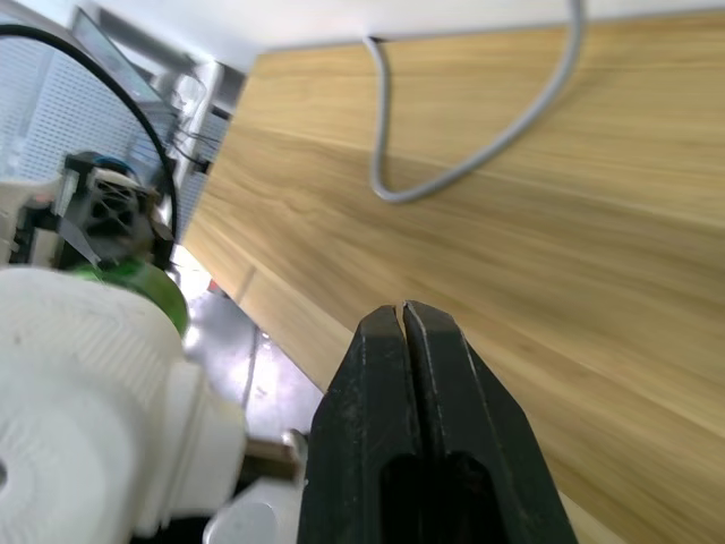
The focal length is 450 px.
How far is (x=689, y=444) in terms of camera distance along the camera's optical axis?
0.581 feet

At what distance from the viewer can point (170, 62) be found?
0.91 metres

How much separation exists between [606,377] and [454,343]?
16.5 centimetres

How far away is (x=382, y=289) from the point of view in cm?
32.0

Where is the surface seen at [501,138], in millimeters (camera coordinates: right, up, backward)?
(83, 83, -271)

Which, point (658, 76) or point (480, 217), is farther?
point (480, 217)

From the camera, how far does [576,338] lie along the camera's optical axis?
0.713 feet

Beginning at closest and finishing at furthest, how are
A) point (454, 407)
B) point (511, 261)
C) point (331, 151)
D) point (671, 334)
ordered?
point (454, 407)
point (671, 334)
point (511, 261)
point (331, 151)

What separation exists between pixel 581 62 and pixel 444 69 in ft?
0.35

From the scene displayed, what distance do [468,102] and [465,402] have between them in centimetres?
28.2

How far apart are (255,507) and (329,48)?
452mm

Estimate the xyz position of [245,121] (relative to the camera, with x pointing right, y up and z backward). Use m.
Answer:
(-0.160, 0.200, -0.581)

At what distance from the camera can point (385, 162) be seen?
353mm

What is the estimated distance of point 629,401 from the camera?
0.640ft

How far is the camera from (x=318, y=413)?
6.6cm

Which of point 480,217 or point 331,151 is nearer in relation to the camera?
point 480,217

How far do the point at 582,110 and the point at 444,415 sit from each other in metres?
0.24

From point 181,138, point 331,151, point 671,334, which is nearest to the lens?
point 671,334

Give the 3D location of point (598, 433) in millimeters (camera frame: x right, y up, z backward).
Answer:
(106, -73, -201)

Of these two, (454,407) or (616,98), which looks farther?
(616,98)

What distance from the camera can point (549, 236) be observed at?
240mm

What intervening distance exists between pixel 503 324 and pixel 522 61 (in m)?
0.17

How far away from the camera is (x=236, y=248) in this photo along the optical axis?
1.646 ft
